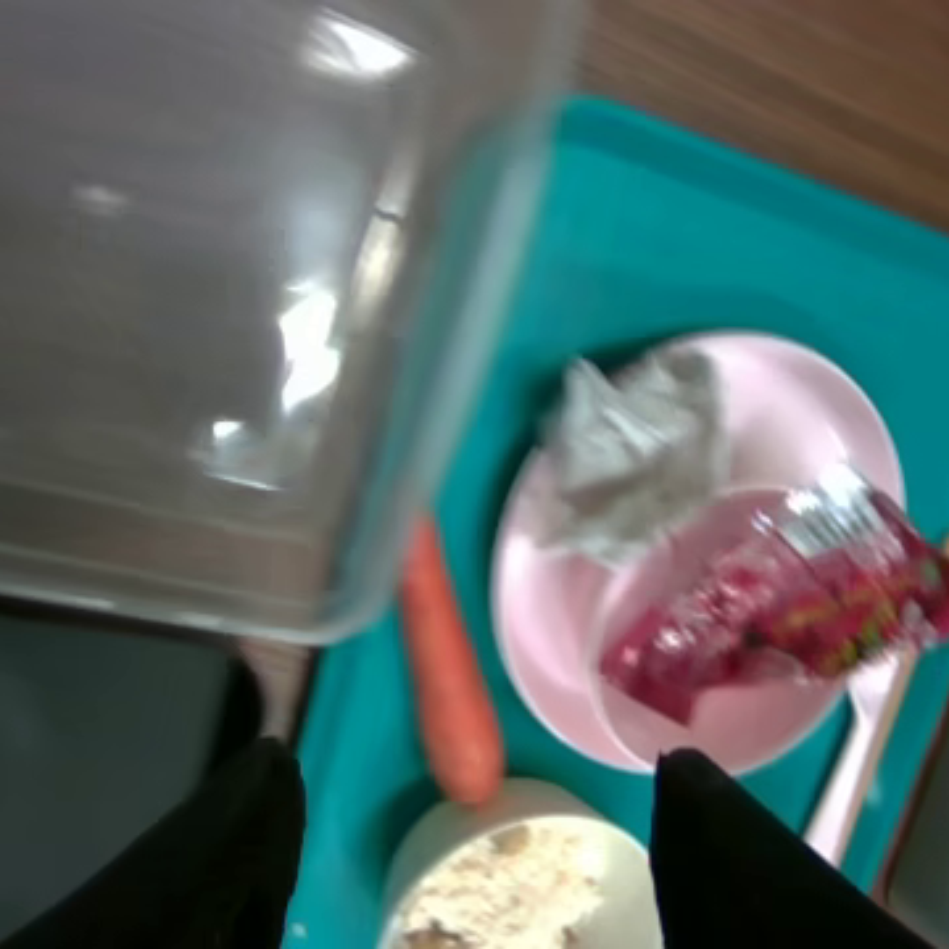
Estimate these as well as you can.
Q: Which way would a fan aimed from the orange carrot at pixel <457, 710> at the white fork at pixel <831, 831> push the air, left or right as seen by the camera?
A: right
Q: Is less or more of the pink plate at pixel <802, 417> found on the photo's left half than on its right half?
A: less
